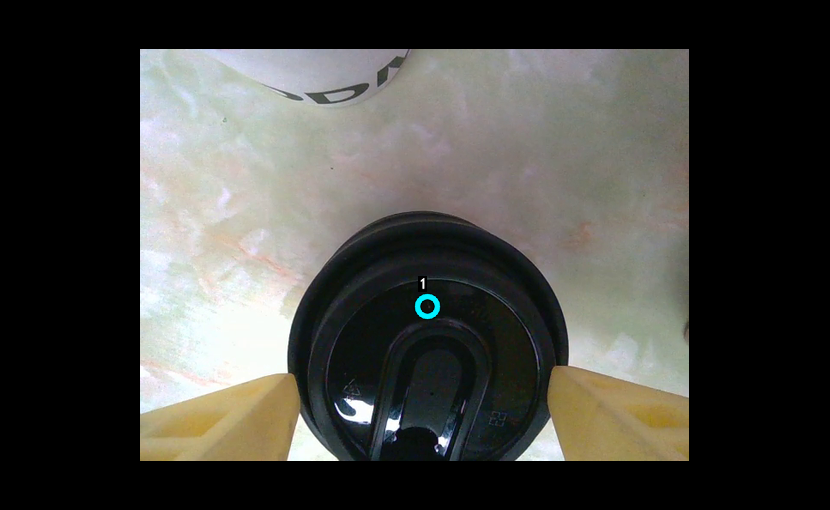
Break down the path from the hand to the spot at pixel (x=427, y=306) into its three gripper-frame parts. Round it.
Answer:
Roughly 0 centimeters right, 2 centimeters up and 1 centimeter forward.
